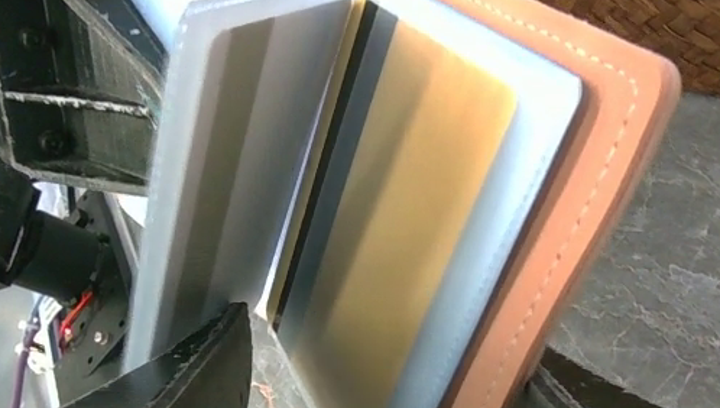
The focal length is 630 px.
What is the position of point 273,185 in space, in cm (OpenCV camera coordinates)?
(-1.7, -0.3, 12.5)

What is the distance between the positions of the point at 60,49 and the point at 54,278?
0.36 m

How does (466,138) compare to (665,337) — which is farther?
(665,337)

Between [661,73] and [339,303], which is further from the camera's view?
[339,303]

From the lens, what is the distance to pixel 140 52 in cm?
15.8

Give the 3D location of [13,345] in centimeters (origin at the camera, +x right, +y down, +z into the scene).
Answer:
(-32.1, 13.1, 57.3)

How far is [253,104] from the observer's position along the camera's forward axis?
0.11 meters

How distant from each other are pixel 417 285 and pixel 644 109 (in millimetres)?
46

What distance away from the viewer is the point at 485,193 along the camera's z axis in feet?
0.31

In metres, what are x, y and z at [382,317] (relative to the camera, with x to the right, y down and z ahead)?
(0.004, 0.021, 0.114)

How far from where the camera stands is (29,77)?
7.15 inches

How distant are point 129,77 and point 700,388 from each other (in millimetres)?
224

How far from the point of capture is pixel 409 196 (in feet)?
0.35

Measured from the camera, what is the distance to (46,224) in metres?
0.49

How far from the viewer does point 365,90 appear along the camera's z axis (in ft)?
0.37

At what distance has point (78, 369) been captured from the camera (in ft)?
1.57

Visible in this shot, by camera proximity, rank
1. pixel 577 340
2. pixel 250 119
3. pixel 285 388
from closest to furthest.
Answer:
1. pixel 250 119
2. pixel 577 340
3. pixel 285 388

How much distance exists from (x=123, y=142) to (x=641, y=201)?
21.5 cm

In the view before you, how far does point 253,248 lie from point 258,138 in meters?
0.03

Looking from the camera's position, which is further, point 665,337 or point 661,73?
point 665,337

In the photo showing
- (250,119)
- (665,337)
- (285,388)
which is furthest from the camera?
(285,388)

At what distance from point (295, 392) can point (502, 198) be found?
28.2cm

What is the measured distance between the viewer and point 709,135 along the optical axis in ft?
0.89
